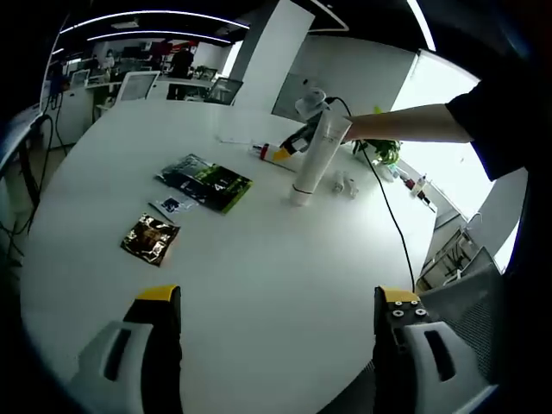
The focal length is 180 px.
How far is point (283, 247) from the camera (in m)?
0.26
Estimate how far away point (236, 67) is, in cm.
229.0
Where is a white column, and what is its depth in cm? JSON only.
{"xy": [257, 72], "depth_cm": 221.9}
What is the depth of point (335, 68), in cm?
243.6
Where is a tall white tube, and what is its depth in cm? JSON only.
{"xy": [332, 128], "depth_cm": 26.8}
